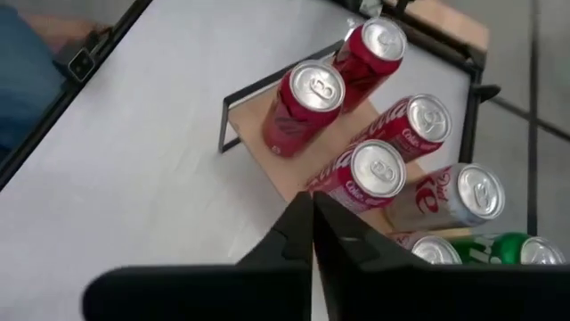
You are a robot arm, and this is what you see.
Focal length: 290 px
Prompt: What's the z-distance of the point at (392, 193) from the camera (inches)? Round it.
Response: 10in.

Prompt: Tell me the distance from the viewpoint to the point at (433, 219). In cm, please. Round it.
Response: 31cm.

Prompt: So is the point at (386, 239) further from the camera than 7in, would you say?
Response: No.

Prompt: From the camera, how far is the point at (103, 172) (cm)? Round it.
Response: 45cm.

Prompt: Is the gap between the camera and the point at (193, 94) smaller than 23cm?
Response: No.

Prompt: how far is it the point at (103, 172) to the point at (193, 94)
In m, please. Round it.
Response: 0.20m.

